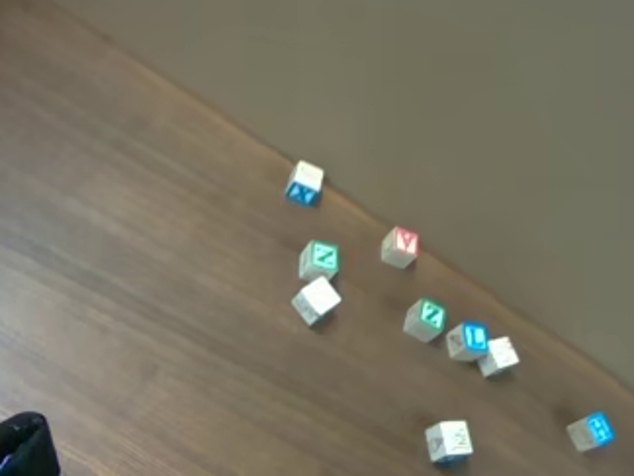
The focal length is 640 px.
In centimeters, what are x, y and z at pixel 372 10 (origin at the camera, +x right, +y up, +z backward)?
(5.0, 20.1, -55.5)

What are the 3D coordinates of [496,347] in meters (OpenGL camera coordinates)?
(0.189, -0.116, -0.660)

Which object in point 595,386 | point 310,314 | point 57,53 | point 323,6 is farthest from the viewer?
point 595,386

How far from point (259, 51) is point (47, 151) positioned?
221 millimetres

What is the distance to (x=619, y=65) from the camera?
49.9 cm

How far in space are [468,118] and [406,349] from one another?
240mm

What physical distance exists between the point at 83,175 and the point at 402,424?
14.97 inches

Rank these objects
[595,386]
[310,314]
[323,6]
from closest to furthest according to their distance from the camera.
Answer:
[323,6] < [310,314] < [595,386]

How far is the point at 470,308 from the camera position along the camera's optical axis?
71.5cm

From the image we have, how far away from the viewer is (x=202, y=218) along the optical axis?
63.8 cm

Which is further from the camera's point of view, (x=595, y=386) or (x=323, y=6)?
(x=595, y=386)

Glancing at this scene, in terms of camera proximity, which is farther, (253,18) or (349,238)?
(349,238)

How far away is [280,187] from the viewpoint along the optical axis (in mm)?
696

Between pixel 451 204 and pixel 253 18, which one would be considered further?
pixel 451 204

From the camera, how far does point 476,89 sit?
56.7cm

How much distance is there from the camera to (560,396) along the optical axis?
0.70m

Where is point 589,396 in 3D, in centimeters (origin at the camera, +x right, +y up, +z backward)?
(31.8, -18.4, -71.8)

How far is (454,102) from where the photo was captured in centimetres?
58.7

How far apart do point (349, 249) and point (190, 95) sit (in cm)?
24.5

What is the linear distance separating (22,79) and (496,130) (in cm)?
46.2

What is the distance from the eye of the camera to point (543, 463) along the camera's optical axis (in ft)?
2.11

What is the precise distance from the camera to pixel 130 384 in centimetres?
52.6

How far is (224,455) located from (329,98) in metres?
0.35
